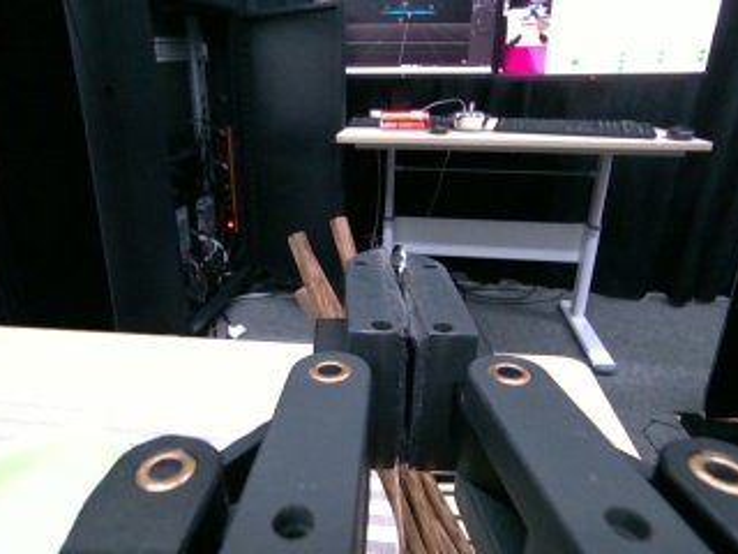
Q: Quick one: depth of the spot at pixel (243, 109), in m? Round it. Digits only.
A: 1.9
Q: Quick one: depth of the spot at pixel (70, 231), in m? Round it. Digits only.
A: 1.4
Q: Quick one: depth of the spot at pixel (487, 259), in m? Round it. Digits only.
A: 2.3
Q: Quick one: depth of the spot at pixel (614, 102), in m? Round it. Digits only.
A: 1.8
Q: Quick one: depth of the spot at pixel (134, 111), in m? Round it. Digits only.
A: 1.4
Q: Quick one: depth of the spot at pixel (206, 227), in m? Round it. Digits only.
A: 1.9
